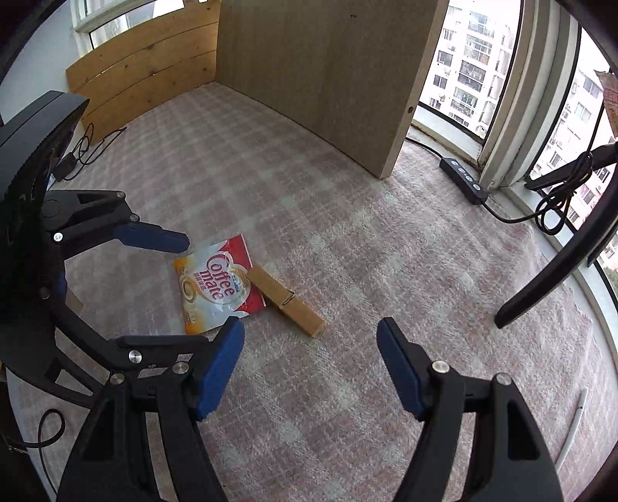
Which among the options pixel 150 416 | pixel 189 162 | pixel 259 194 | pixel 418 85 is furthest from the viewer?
pixel 189 162

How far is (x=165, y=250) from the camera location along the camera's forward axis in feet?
0.513

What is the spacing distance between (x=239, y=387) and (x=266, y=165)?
0.662 feet

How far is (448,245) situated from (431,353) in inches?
3.54

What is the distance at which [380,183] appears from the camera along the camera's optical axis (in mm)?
208

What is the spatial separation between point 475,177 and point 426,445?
0.275 m

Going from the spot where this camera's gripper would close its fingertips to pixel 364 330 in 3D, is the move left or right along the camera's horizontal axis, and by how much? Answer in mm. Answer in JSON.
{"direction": "right", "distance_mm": 32}

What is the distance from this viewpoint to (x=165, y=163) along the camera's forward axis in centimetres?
24.9

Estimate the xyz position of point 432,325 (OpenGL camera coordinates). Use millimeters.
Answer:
(81, -45, -137)

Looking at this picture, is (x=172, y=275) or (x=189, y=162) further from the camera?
(x=189, y=162)

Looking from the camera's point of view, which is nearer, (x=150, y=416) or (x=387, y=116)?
(x=150, y=416)

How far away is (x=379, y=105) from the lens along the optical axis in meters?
0.170

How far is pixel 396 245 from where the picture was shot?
16.9cm

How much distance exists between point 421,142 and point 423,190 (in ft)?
0.315

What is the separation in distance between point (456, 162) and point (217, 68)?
56.4cm

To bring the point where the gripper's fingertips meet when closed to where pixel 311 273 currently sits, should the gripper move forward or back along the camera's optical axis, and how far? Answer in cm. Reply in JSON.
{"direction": "forward", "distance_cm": 3.2}

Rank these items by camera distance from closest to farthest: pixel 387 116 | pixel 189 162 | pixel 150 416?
pixel 150 416, pixel 387 116, pixel 189 162

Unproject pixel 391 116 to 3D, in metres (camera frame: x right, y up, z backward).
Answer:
(0.068, 0.118, -0.165)

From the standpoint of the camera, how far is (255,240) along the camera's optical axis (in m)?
0.178

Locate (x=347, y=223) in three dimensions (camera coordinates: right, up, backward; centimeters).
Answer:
(2.9, 2.6, -18.3)

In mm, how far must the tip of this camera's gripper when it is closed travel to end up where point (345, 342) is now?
26

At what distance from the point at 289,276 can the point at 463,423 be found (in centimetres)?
15.8

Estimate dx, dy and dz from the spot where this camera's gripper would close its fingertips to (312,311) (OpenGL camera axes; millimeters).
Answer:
(0, 5, -6)

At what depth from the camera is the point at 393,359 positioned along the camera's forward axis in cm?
9.0

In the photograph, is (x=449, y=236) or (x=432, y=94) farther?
(x=432, y=94)

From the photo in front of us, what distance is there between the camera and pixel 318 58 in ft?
0.624

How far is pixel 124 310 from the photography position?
147 millimetres
